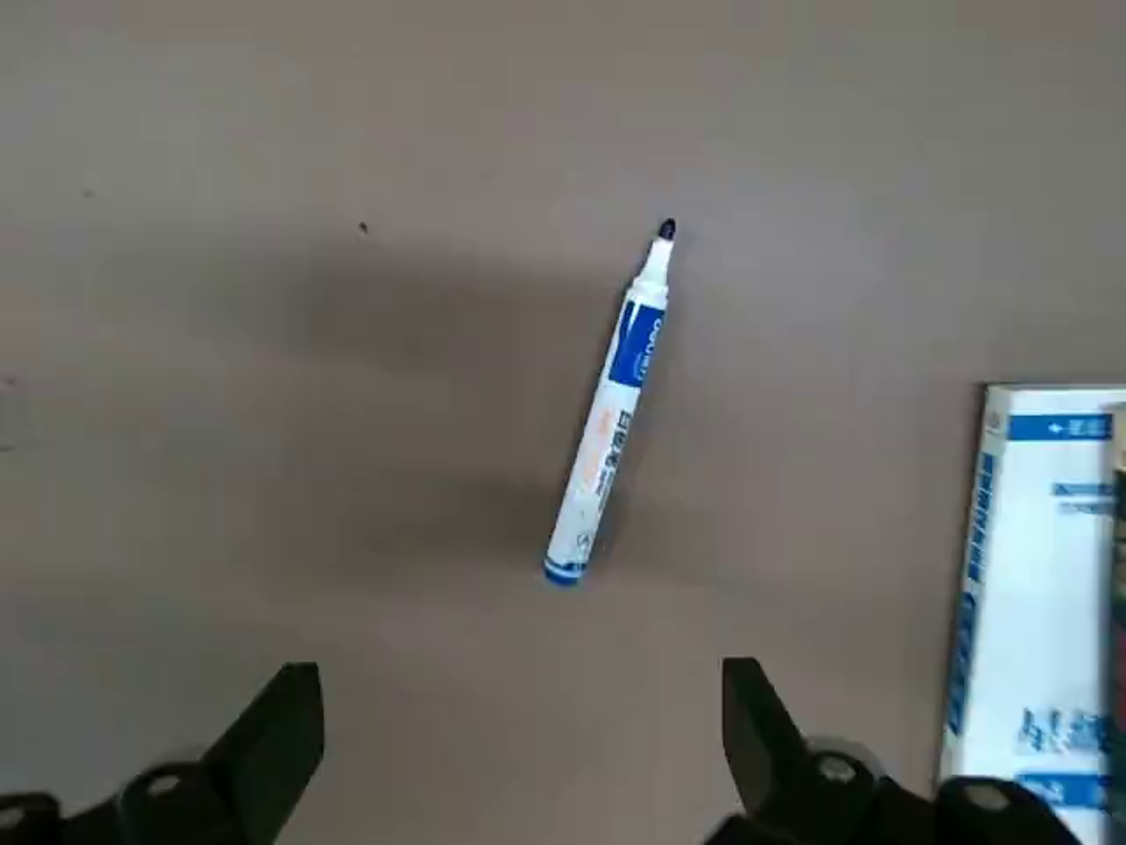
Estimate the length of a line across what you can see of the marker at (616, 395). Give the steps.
Real span ≈ 13.6 cm
Edges: (559, 583), (671, 219)
Apparent span = √((671 - 559)² + (583 - 219)²) = 381 px
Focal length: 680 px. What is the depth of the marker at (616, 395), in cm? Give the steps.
Depth = focal length × real span / apparent span = 680 × 13.6 / 381 = 24.3 cm
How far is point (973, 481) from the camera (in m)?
0.249
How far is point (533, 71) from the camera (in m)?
0.231
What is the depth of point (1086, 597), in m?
0.244
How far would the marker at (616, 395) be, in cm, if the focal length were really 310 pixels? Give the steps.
Depth = focal length × real span / apparent span = 310 × 13.6 / 381 = 11.1 cm
